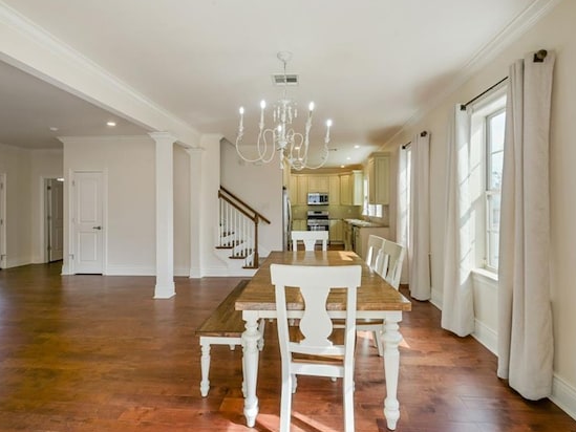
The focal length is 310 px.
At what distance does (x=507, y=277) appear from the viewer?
6.98ft

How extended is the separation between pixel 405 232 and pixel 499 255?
2747 mm

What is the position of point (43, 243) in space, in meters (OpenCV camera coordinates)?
(-5.61, 0.64, 7.48)

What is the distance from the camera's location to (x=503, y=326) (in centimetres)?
215

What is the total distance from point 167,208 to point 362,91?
3109mm

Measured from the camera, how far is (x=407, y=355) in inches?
104

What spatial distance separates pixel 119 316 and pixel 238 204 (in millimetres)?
3106

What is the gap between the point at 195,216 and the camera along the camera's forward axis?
580 centimetres

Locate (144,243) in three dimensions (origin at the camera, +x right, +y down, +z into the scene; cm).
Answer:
(-275, 53, 616)

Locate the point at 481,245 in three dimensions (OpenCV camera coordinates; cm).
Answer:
(188, 29, 296)

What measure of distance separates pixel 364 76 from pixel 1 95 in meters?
4.17

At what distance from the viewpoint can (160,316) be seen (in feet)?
12.5

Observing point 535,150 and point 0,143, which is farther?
point 0,143

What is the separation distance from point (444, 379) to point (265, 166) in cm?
500

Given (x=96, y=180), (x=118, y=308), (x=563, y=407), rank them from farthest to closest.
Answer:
(x=96, y=180), (x=118, y=308), (x=563, y=407)

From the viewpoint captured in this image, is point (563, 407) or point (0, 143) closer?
point (563, 407)

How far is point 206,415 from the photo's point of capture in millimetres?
1957

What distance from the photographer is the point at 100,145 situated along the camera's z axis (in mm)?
6212

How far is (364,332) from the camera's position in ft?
10.5

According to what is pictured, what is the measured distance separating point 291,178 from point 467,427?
8439mm

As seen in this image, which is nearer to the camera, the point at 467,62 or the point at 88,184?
the point at 467,62

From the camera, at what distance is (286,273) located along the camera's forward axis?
1.63m

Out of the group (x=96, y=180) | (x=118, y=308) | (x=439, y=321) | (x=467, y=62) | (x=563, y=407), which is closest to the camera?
(x=563, y=407)
